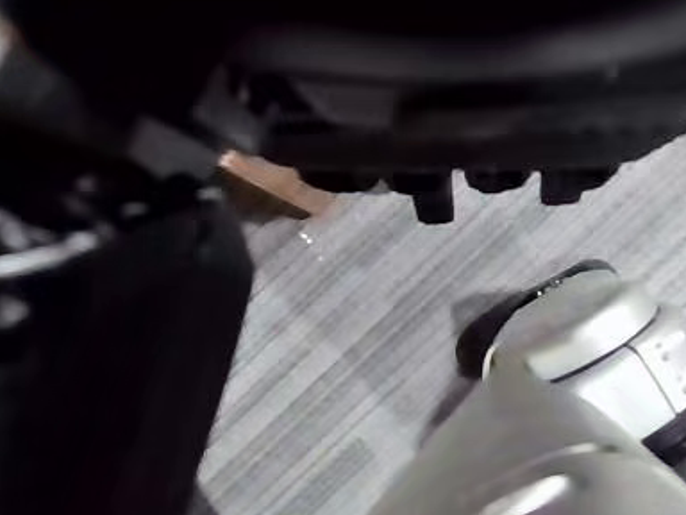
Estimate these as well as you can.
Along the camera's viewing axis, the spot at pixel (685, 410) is 221 mm out.
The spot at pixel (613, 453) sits 125 mm from the camera.
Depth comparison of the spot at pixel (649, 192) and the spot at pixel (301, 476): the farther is the spot at pixel (301, 476).
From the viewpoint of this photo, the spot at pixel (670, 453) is 220 mm away.
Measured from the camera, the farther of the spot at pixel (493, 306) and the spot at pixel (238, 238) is the spot at pixel (493, 306).
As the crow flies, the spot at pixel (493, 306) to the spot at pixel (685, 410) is 390 mm.
